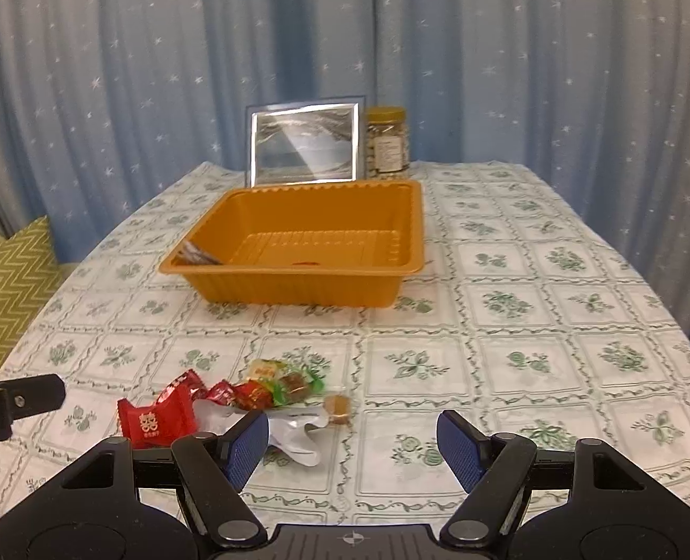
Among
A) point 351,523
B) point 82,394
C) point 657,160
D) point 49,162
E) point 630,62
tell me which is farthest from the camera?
point 49,162

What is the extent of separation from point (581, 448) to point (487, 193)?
625 mm

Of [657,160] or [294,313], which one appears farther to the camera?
[657,160]

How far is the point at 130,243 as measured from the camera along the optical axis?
0.586m

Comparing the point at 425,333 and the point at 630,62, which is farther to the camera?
the point at 630,62

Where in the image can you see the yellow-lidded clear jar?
[388, 142]

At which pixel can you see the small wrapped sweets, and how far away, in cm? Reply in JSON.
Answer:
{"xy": [279, 381], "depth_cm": 29.7}

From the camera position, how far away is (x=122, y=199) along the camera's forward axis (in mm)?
971

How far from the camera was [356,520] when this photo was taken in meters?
0.208

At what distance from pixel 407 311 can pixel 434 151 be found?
2.019 ft

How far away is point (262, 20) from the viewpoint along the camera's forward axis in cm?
72.5

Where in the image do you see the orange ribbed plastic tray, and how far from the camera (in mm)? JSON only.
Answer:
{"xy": [301, 279], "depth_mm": 371}

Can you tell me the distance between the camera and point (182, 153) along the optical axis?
90.7 centimetres

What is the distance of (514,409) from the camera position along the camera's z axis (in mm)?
268

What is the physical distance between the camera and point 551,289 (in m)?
0.393

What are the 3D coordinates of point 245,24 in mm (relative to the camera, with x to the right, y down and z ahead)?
(-223, -583, 728)

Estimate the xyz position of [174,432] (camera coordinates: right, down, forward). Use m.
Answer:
(-0.126, 0.109, 0.253)

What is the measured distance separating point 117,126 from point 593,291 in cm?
108.8

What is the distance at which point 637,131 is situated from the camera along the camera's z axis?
69.1 cm

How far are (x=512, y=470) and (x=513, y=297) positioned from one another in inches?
13.74
